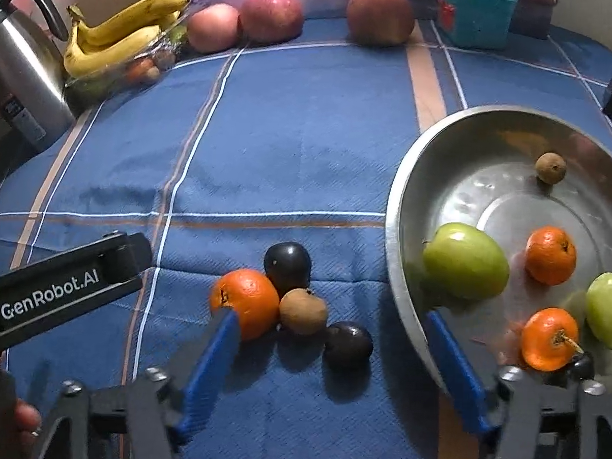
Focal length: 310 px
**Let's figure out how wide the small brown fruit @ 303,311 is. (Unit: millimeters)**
25 millimeters

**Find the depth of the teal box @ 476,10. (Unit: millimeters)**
251 millimeters

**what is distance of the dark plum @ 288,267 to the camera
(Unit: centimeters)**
17.2 centimeters

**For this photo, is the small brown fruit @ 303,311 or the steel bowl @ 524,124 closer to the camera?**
the small brown fruit

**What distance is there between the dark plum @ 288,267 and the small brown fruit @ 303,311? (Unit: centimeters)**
2.7 centimeters

